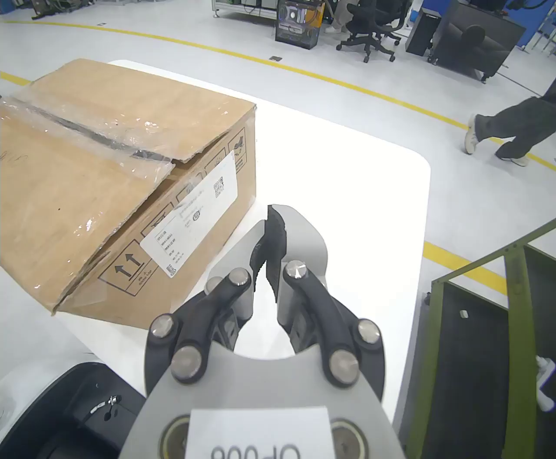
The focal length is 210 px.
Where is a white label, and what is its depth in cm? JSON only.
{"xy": [191, 212], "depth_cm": 19.9}
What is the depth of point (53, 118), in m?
0.195
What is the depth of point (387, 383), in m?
0.231
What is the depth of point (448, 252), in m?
1.068
